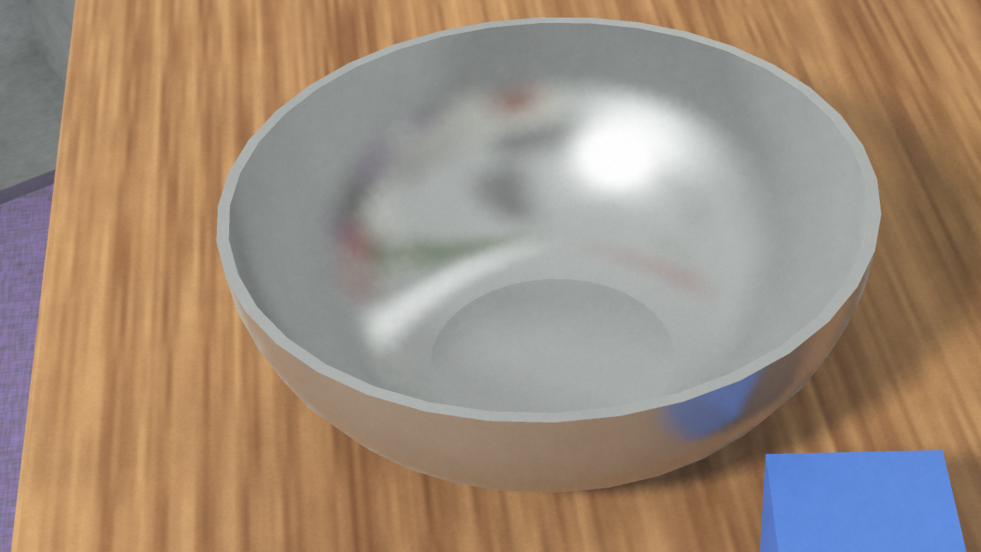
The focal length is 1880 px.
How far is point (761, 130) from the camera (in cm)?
51.1
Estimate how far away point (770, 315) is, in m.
0.492
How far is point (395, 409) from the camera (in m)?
0.412
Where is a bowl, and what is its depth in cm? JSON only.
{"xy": [549, 248], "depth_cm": 53.3}
